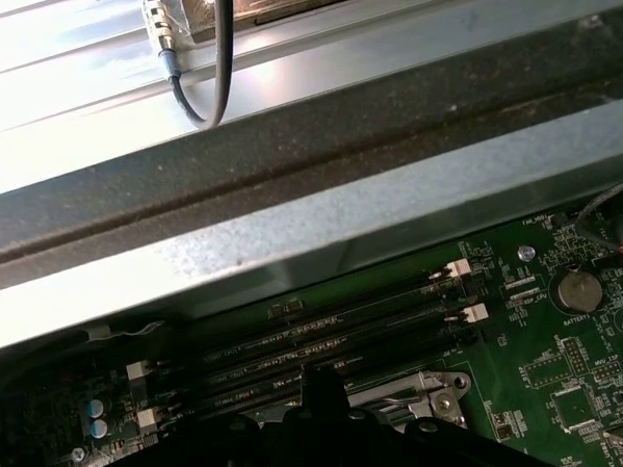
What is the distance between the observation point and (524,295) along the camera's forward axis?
0.199 meters

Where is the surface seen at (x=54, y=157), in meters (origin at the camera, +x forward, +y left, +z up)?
(0.242, 0.154, 0.045)

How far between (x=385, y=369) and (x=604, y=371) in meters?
0.102

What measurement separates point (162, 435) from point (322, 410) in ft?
0.318

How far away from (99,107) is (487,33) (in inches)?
9.45

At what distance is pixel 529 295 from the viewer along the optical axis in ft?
0.652

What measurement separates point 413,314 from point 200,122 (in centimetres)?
16.0

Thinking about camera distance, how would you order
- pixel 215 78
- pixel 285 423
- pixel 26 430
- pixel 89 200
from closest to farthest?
pixel 89 200
pixel 285 423
pixel 26 430
pixel 215 78

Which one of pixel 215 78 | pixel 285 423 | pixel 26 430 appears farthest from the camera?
pixel 215 78

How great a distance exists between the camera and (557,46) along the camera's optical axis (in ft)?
0.177

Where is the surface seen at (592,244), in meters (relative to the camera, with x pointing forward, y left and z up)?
(0.203, -0.137, -0.006)

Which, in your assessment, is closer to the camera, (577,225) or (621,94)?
(621,94)

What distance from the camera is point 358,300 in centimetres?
19.7

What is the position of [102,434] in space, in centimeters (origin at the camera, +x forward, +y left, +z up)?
(17.7, 9.3, -9.0)

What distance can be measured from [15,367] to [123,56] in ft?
0.644

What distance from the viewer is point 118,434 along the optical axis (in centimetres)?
18.6

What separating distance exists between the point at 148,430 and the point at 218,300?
63 mm

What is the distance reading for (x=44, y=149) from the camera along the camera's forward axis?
243 millimetres

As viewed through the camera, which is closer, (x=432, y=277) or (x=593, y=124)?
(x=593, y=124)

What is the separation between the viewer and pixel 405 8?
259 mm

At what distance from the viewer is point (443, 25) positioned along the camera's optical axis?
0.841ft

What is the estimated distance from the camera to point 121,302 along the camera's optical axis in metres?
0.049
